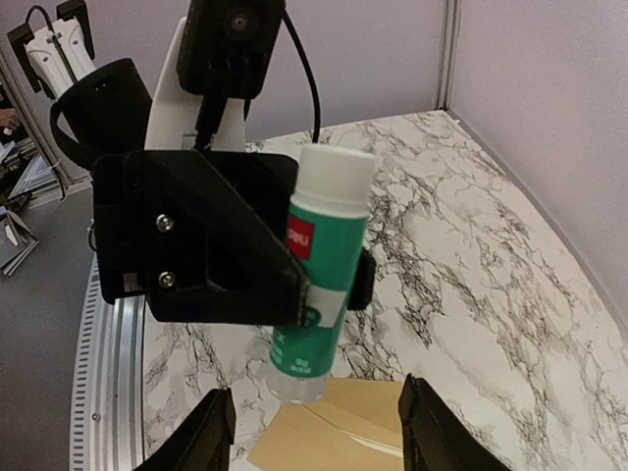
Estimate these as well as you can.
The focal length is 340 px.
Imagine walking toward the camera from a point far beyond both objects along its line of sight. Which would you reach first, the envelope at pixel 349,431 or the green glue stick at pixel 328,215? The envelope.
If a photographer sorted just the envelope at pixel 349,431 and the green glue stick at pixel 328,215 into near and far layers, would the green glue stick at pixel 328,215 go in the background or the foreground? The foreground.
